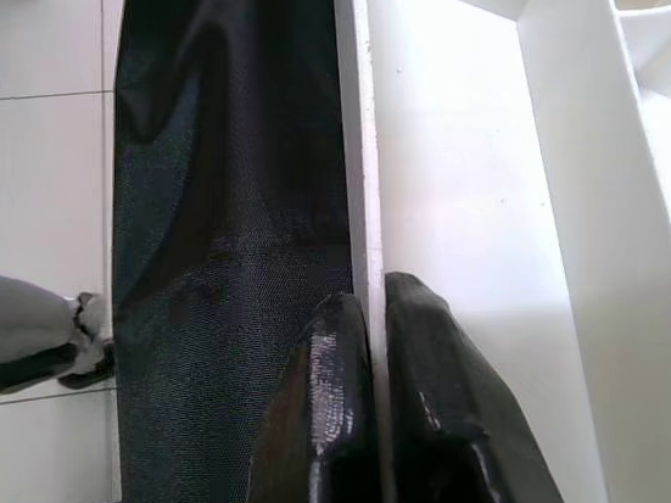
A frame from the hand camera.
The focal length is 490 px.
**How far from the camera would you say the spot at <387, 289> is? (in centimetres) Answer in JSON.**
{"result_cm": 8.3}

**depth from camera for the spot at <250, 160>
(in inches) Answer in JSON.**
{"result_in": 5.2}

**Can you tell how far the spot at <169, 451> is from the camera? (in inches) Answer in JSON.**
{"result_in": 4.1}

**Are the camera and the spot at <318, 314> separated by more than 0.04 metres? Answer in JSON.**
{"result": true}

